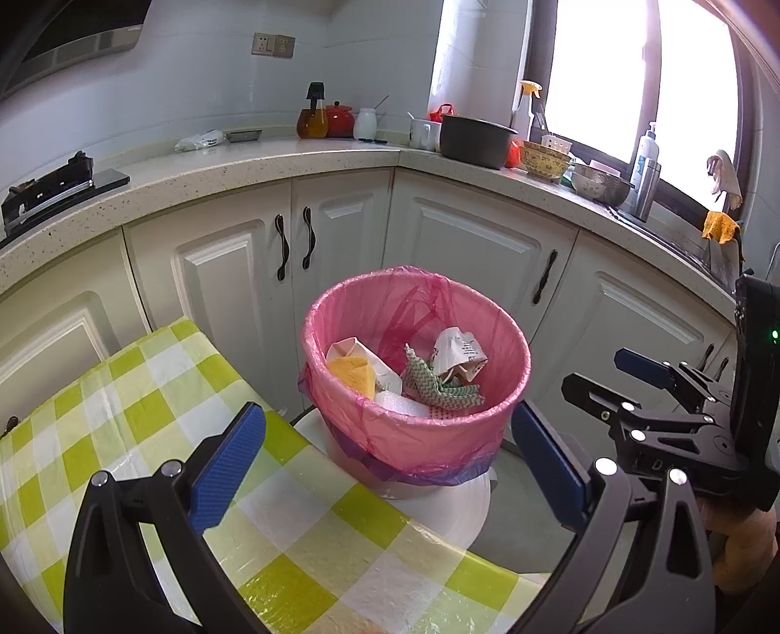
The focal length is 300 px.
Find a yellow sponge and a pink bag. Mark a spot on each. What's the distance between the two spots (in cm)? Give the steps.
Yellow sponge: pixel (353, 370), depth ≈ 32.2 cm
Pink bag: pixel (388, 309), depth ≈ 41.5 cm
Offset across the image ≈ 8.0 cm
Depth offset = 41.5 - 32.2 = 9.3 cm
Straight-line distance = √(offset across the image² + depth offset²) = √(8.0² + 9.3²) = 12.3 cm
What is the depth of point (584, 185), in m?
0.625
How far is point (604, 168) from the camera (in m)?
0.760
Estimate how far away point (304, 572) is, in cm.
16.1
